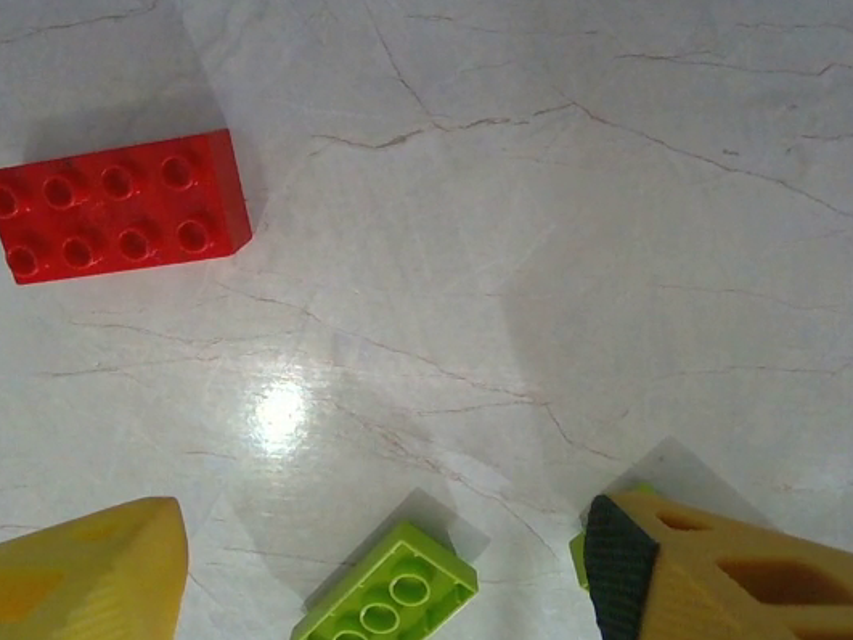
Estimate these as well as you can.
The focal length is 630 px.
Q: Ranking the objects by how close they appear to the image's bottom edge, closest first, does the red studded plastic brick at 150,205 rank above the green brick at 410,582?
A: no
Q: Tapping the green brick at 410,582 on its right side as the camera sees it: will that move the green brick at 410,582 away from the red studded plastic brick at 150,205?
A: no
Q: If you swept your gaze across the photo from one side edge to the other, which edge, right or left, should you start from to reach the red studded plastic brick at 150,205 as early as possible?
A: left
